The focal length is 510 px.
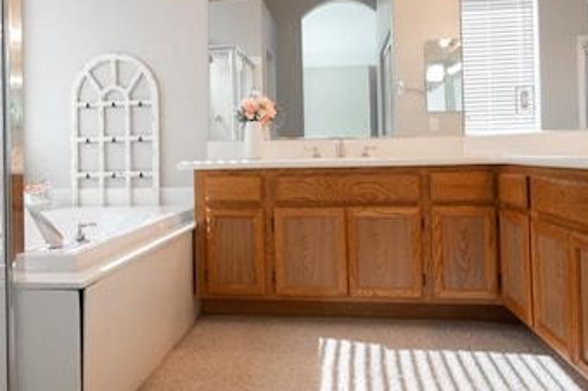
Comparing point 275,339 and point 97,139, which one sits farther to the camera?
point 97,139

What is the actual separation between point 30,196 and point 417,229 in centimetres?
226

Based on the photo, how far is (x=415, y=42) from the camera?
3073 millimetres

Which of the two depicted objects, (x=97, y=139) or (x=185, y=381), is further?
(x=97, y=139)

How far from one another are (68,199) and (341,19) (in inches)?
82.8

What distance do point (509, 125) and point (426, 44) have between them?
2.17 ft

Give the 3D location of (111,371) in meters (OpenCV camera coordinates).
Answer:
(-0.61, 0.58, 1.73)

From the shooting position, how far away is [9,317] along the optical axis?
1.55 metres

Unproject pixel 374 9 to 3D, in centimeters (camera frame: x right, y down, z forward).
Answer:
(49, -115, 312)

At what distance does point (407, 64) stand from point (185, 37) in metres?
1.39

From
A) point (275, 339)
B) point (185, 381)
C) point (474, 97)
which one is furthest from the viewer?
point (474, 97)

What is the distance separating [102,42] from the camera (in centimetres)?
323

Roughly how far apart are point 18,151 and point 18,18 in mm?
443

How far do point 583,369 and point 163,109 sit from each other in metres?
2.53

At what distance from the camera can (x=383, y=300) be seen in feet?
8.83

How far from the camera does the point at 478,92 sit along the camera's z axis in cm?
304

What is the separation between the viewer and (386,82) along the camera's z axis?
3.12 m

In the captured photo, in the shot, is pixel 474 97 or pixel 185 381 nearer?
pixel 185 381

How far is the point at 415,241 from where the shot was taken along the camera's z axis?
8.70 ft

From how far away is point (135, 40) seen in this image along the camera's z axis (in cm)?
321

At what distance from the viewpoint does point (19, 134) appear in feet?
5.26

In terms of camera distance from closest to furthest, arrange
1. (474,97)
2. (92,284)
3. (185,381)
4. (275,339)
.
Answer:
(92,284)
(185,381)
(275,339)
(474,97)

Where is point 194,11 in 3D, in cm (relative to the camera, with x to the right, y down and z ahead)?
(-64, -119, 317)
